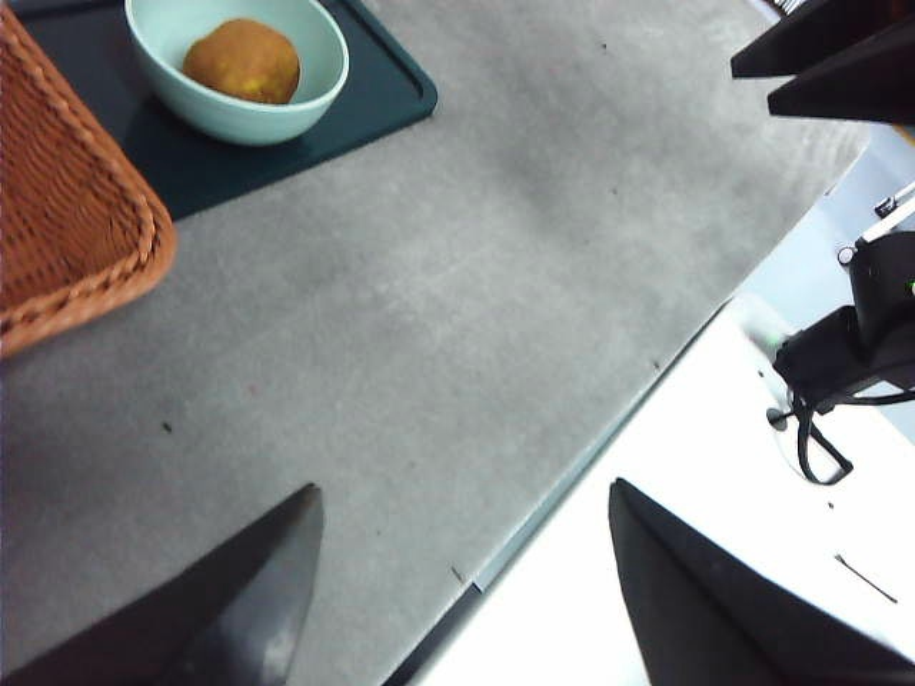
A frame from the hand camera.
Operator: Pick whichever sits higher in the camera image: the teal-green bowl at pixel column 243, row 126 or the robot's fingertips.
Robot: The teal-green bowl at pixel column 243, row 126
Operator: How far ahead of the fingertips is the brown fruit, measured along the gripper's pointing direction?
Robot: 0.300 meters
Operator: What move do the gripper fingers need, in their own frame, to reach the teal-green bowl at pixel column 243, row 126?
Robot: Left: 0.124 meters, up: 0.058 meters, forward: 0.273 meters
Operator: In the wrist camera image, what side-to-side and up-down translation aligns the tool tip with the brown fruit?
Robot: Left: 0.129 meters, up: 0.093 meters
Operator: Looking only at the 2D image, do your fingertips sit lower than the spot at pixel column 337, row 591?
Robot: No
